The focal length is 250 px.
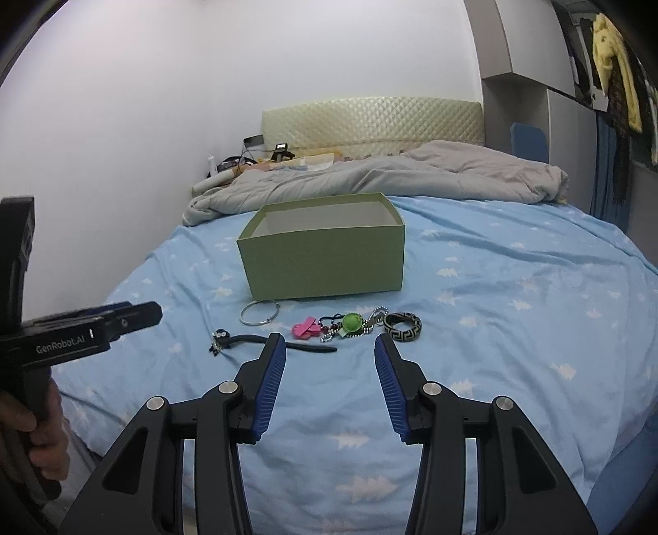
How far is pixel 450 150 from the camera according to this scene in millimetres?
1095

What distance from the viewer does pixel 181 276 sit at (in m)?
0.501

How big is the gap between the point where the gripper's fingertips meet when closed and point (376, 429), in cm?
12.6

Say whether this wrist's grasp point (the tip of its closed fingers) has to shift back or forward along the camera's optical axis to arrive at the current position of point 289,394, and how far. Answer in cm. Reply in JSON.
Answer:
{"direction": "forward", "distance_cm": 10.6}

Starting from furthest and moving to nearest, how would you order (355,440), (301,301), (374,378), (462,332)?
(301,301)
(462,332)
(374,378)
(355,440)

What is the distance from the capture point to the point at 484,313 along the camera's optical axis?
299mm

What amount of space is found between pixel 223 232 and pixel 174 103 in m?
1.267

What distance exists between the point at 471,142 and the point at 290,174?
142.6 cm

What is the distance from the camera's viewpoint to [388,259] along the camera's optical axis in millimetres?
349

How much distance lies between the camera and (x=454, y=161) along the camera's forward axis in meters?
0.999

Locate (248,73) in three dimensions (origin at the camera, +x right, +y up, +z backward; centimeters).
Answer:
(-62.7, 161.1, -148.2)

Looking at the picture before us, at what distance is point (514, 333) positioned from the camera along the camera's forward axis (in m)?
0.252

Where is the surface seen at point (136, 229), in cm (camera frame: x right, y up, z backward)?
(-97.4, 23.4, -101.9)

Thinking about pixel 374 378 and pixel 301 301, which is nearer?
pixel 374 378

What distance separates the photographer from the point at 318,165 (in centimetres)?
146.2

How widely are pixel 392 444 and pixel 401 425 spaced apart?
150 millimetres

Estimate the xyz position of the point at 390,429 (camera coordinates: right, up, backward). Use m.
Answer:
(0.056, -0.137, -0.189)

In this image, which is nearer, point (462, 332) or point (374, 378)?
point (374, 378)

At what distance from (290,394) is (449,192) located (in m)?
0.780

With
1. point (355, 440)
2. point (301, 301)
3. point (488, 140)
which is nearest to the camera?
point (355, 440)

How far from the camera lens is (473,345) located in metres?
0.257

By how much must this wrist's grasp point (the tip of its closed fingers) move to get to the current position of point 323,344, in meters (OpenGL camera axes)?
(-0.004, -0.048, -0.167)

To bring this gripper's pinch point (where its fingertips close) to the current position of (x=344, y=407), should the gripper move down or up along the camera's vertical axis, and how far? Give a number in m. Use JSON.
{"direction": "down", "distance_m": 0.088}

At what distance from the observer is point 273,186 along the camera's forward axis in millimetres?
911

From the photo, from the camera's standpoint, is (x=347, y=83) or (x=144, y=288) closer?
(x=144, y=288)

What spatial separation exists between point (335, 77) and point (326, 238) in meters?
1.839

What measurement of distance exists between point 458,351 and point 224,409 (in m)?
0.268
